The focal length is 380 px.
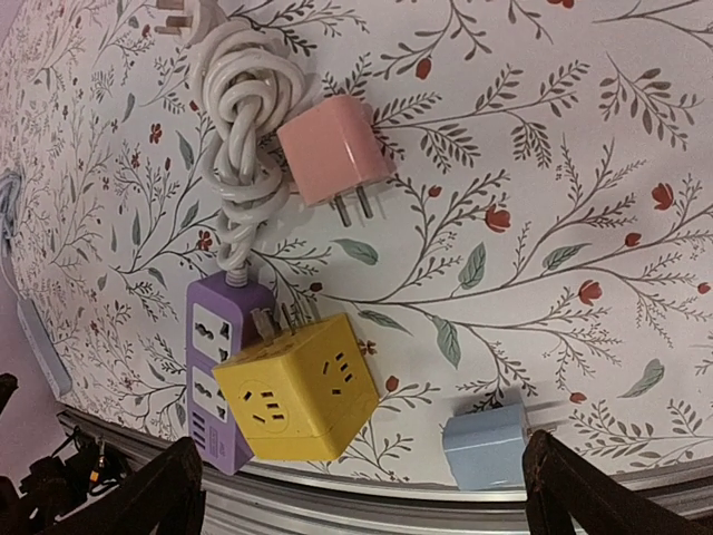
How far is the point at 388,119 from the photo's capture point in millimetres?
178

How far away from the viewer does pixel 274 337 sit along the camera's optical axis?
210mm

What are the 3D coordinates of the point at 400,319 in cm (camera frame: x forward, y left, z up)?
(19.9, -2.2, -2.8)

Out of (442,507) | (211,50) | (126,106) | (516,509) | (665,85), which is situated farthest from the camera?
(126,106)

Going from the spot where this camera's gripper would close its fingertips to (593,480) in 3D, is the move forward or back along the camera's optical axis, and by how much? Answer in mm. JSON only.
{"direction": "back", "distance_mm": 30}

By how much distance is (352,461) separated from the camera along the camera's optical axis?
0.779 feet

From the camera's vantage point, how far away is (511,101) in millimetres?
151

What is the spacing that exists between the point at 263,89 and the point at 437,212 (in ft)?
0.335

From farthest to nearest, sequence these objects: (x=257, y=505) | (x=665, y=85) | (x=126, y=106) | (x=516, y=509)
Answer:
1. (x=257, y=505)
2. (x=126, y=106)
3. (x=516, y=509)
4. (x=665, y=85)

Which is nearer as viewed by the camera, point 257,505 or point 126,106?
point 126,106

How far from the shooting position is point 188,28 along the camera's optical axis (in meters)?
0.168

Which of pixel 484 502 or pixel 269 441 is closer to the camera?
pixel 269 441

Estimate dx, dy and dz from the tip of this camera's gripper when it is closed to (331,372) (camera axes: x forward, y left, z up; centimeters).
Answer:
(8.9, 1.4, 0.0)

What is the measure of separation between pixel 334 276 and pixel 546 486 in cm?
15.4

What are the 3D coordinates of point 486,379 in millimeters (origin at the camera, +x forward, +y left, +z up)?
(186, -67, -60)

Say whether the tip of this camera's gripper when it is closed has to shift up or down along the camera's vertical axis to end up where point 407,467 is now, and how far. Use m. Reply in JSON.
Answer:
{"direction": "down", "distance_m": 0.077}

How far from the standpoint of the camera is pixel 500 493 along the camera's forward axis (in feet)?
0.662

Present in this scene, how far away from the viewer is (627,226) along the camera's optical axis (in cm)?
14.1

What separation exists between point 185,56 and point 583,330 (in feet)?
0.983

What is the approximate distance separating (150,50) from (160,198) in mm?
122

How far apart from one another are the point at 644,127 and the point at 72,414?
81.7 cm

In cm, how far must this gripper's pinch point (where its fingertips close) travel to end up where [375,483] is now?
17.3

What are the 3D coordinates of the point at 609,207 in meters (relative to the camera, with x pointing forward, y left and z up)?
(0.143, -0.112, 0.026)

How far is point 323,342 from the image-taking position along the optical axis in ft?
0.606

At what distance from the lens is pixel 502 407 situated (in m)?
0.185

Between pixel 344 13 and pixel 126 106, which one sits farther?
pixel 126 106
